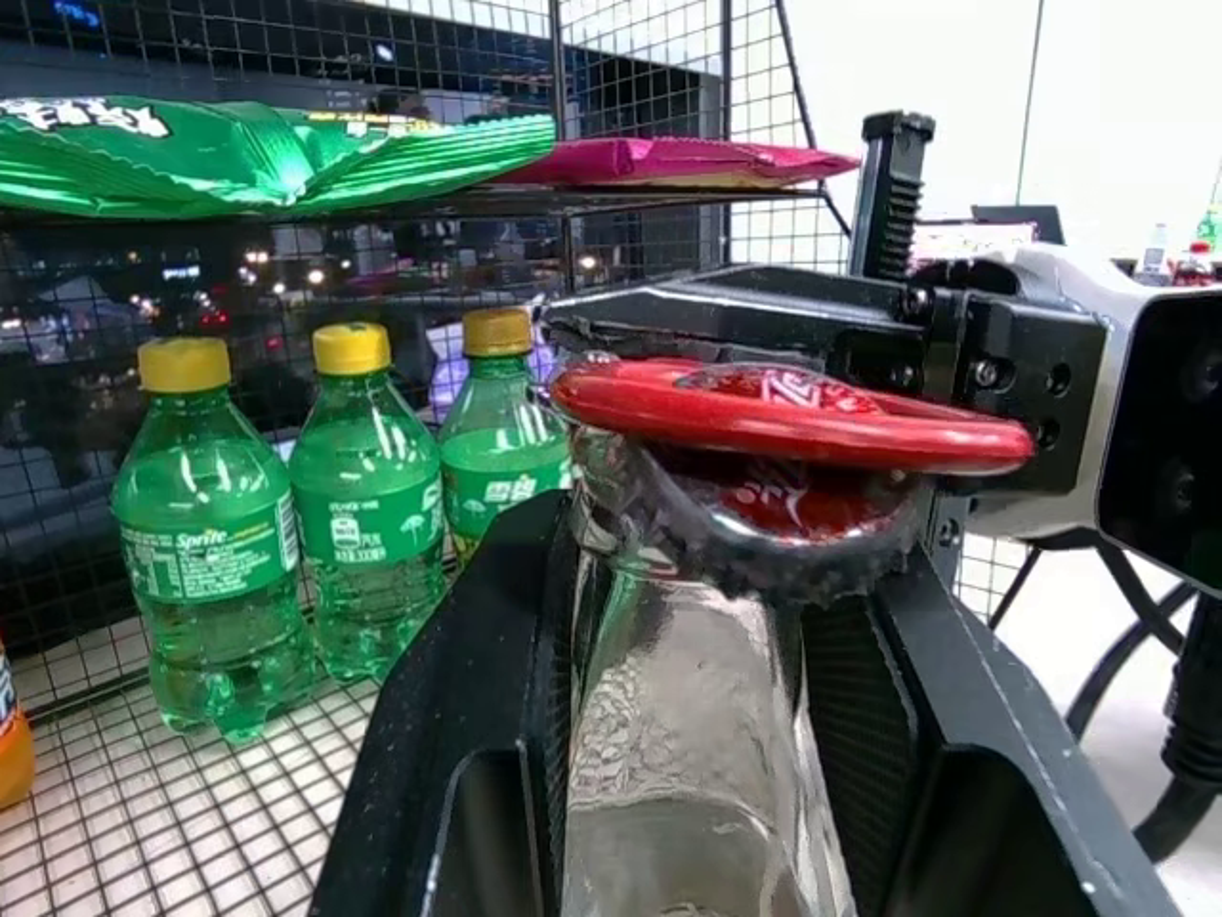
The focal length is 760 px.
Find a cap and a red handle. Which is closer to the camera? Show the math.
Cap: at (176, 363), depth ≈ 26.3 cm
Red handle: at (760, 409), depth ≈ 5.7 cm
Depths: 5.7 < 26.3
Closer to the camera: red handle
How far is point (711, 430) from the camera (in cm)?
5.7
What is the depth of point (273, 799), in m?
0.27
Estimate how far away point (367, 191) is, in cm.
16.8
